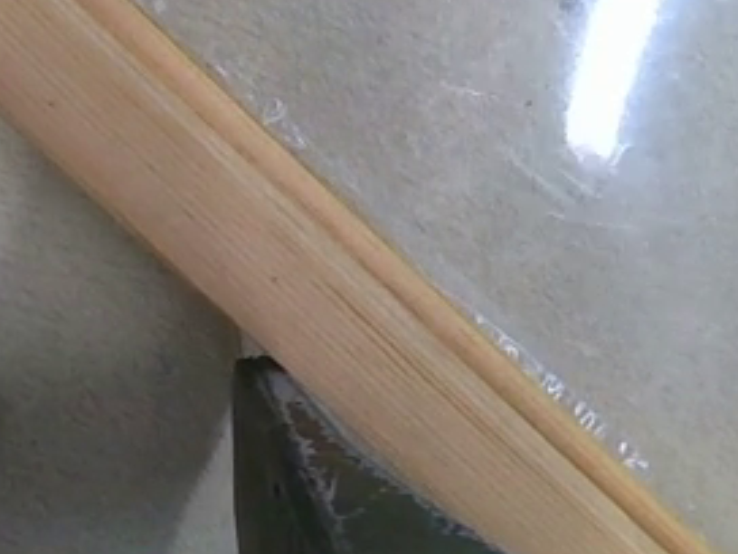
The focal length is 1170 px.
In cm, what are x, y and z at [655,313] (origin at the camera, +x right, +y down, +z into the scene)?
(3.9, 0.5, 17.4)

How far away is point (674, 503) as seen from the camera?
0.182 m

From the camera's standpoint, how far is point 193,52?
14.5 centimetres

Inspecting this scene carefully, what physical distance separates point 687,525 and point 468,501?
0.142 feet

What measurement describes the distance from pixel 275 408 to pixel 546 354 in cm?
5.9

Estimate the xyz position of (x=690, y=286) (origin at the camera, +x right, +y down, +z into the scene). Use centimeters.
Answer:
(4.4, 0.1, 17.5)

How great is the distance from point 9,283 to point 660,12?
0.309 feet

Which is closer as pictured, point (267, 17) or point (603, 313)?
point (267, 17)

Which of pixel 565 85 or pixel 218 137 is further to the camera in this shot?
pixel 565 85

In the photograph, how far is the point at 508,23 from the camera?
15.7cm

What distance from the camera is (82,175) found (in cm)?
13.3

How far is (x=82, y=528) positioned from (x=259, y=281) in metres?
0.044

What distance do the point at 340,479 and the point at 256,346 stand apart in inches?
2.19

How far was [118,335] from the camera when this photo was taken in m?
0.151

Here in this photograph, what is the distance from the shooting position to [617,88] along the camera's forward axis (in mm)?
164

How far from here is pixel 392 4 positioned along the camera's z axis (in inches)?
5.96

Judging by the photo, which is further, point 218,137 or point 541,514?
point 541,514

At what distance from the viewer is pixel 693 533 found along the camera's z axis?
7.06 inches

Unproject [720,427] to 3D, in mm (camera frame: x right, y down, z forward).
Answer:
(50, 21, 182)

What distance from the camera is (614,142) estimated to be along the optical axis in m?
0.166
